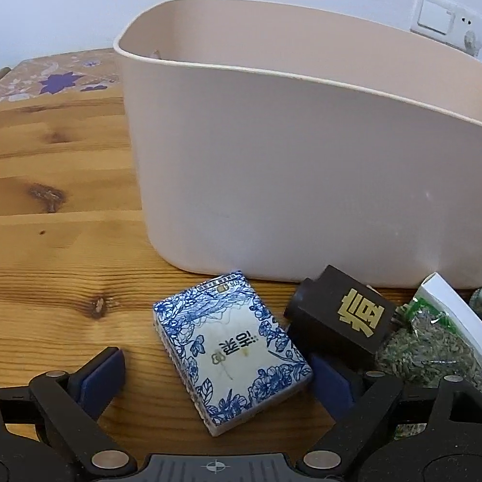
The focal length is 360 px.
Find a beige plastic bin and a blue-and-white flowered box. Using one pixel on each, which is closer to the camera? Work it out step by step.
Beige plastic bin: pixel (296, 139), depth ≈ 11.2 cm
Blue-and-white flowered box: pixel (237, 363), depth ≈ 13.9 cm
Compare the depths: 11.2 < 13.9
Closer: beige plastic bin
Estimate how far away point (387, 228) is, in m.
0.143
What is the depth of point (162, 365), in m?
0.161
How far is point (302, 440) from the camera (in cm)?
14.0
